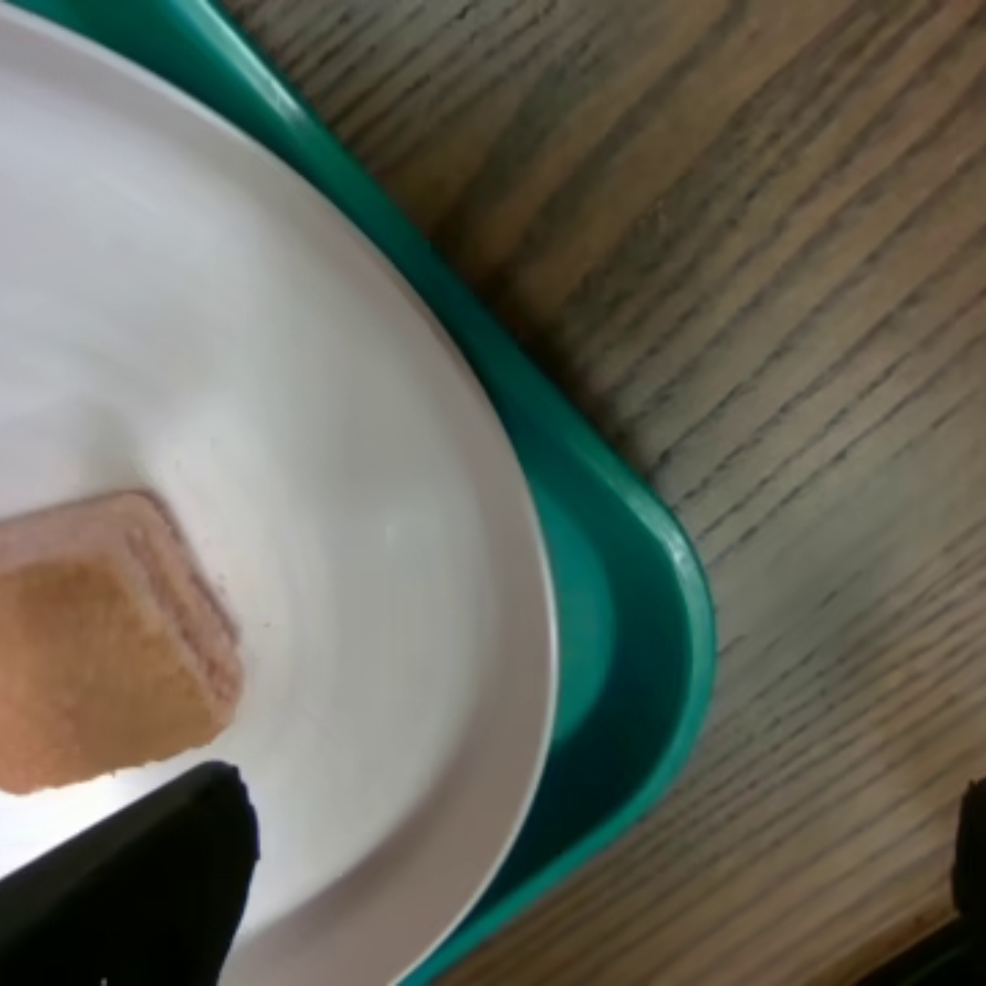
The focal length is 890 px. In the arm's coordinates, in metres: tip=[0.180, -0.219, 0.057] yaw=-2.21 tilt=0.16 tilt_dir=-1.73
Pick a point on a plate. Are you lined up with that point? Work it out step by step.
Plate: at (67, 310)
Going straight down, the gripper lands at: (561, 606)
Gap right in the picture ≈ -0.069 m
Gap up in the picture ≈ 0.043 m
Picture right, in the arm's axes = (cos(yaw), sin(yaw)) = (cos(-2.21), sin(-2.21)) = (-0.597, -0.803)
Picture up, in the arm's axes = (-sin(yaw), cos(yaw)) = (0.803, -0.597)
Move = gap right × picture right + gap up × picture up = -0.069 × (-0.597, -0.803) + 0.043 × (0.803, -0.597) = (0.076, 0.030) m
New position = tip + move = (0.180, -0.219) + (0.076, 0.030) = (0.256, -0.189) m
Length of the move = √(0.076² + 0.030²) = 0.082 m
Lined up (within 0.02 m)? 0.082 ≥ 0.02, so no
